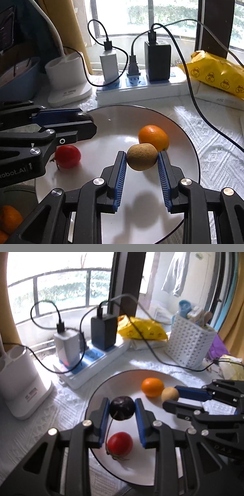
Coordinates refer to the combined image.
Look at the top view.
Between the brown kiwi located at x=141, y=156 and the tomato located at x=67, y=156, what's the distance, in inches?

about 3.4 inches

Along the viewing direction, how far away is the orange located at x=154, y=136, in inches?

about 5.6 inches

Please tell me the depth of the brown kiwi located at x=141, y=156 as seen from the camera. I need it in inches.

about 4.4 inches

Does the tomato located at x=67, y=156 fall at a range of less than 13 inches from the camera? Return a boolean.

true

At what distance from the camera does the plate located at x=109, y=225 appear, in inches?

about 4.3 inches

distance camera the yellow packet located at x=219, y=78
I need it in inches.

about 7.1 inches

